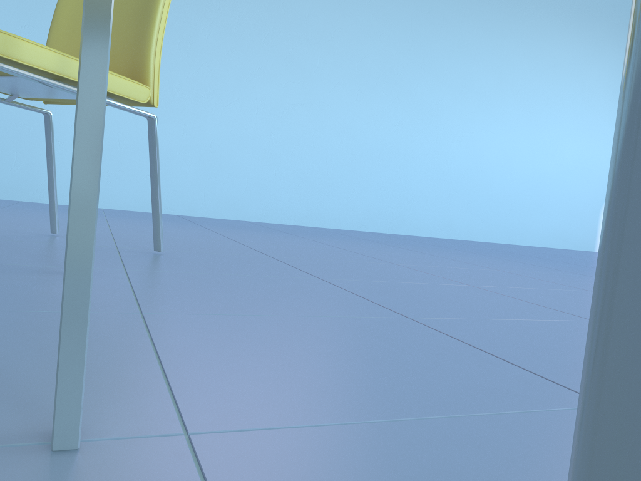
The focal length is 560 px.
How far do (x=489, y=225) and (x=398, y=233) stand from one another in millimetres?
698

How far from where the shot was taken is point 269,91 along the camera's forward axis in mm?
3234

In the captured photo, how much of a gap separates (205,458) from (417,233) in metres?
3.39

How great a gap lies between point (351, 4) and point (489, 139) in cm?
128

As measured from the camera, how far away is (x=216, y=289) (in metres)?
0.92

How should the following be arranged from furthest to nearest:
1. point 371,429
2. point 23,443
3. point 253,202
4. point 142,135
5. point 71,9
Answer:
point 253,202, point 142,135, point 71,9, point 371,429, point 23,443

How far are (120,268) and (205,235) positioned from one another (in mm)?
947

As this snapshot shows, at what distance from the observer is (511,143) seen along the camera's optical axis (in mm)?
3821

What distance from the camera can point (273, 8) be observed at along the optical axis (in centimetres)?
319

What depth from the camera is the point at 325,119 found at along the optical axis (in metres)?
3.36

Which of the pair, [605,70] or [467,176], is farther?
[605,70]

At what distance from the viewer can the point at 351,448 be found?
0.37 m

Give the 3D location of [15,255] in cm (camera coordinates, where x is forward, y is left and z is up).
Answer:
(104, 57, -3)

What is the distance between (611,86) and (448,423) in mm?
4512

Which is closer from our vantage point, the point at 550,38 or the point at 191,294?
the point at 191,294

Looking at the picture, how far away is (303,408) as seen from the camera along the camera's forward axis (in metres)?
0.43

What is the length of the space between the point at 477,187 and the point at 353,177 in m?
0.91

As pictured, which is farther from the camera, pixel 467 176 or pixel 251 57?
pixel 467 176

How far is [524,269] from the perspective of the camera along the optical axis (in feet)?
6.33

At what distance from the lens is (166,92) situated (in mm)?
3046

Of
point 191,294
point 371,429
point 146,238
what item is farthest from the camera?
point 146,238

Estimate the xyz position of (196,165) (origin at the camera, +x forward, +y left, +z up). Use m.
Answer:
(3.14, 0.70, 0.43)

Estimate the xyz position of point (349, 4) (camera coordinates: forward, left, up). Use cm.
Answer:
(335, -18, 142)
